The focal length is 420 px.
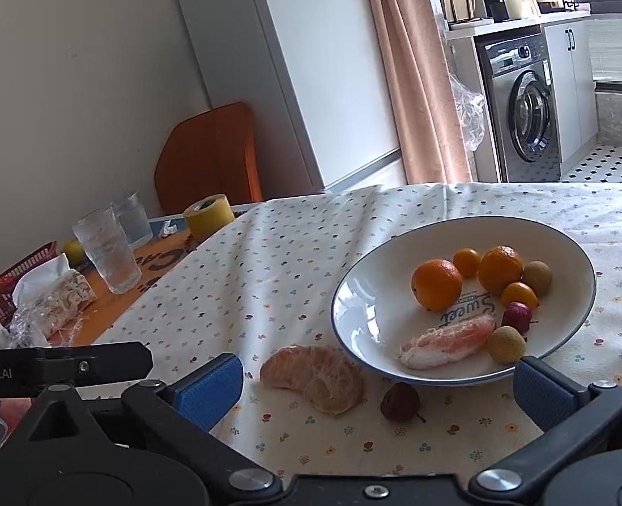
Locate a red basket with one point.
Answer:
[18, 273]

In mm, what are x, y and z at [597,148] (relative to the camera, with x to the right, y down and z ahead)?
(1812, -690, 2196)

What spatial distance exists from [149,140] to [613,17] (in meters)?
2.679

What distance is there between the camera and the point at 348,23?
1110 millimetres

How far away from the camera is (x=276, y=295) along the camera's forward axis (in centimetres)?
45.8

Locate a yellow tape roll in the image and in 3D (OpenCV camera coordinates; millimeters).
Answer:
(208, 218), at (-167, -56, 674)

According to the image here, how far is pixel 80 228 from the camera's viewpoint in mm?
582

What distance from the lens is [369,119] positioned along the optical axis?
1.230m

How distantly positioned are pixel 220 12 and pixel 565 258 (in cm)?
122.4

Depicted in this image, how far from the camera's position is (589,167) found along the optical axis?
2.015 m

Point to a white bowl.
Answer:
[358, 302]

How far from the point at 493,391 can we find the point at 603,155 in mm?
2574

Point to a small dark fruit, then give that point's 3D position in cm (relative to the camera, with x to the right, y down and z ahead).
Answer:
(399, 401), at (5.5, 9.5, 25.5)

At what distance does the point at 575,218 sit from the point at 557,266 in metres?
0.138

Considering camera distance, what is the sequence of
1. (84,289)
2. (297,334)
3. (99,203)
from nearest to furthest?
(297,334) < (84,289) < (99,203)

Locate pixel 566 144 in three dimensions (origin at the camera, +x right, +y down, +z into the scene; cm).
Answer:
(138.0, -60.7, 196.1)

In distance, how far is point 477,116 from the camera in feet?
4.743

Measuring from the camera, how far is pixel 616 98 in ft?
6.626

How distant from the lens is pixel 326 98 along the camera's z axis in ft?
3.705

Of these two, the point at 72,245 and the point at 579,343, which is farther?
the point at 72,245

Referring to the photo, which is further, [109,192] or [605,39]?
[605,39]
